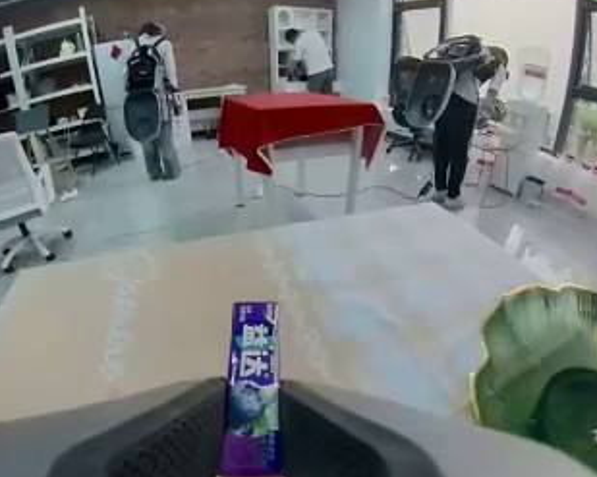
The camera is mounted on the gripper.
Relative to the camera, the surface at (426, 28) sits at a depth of 3.391 metres.
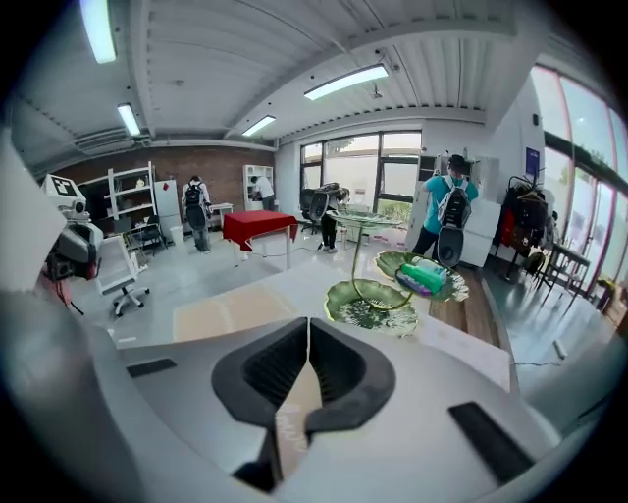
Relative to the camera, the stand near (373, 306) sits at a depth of 0.359 metres.
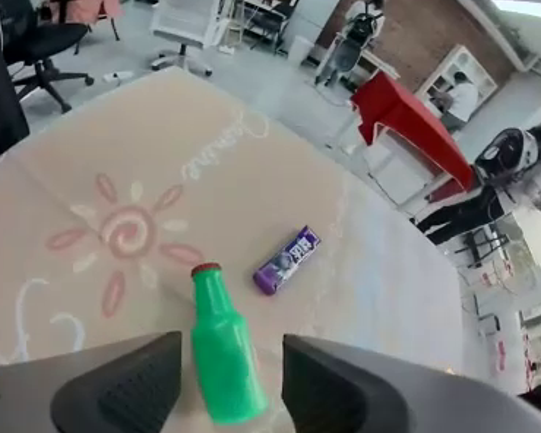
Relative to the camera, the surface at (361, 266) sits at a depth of 0.231 metres.
